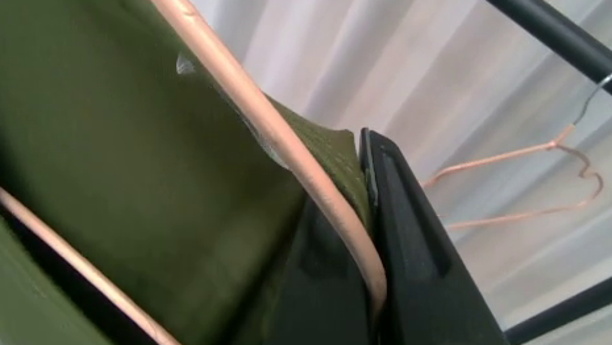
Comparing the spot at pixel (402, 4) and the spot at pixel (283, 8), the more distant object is the spot at pixel (283, 8).
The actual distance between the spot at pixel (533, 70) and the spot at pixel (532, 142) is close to 184 millimetres.
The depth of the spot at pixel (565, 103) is 950 millimetres.
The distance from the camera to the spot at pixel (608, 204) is 1016 millimetres.
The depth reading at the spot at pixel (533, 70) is 948 millimetres.
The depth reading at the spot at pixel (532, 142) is 1027 millimetres.
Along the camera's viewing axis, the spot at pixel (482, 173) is 1138 millimetres out.
